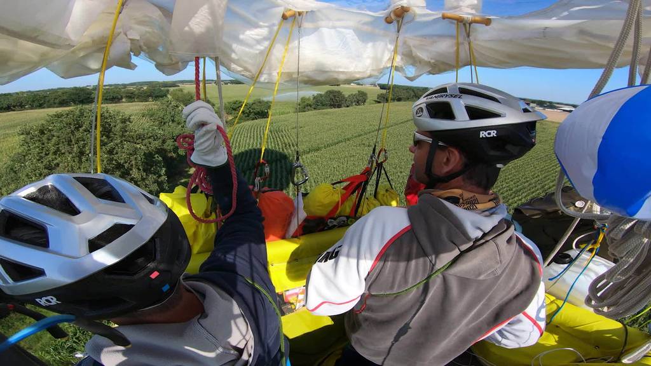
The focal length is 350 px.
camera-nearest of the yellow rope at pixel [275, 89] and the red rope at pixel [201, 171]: the red rope
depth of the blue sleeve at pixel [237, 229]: 83.9 cm
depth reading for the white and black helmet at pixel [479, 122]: 80.9 cm
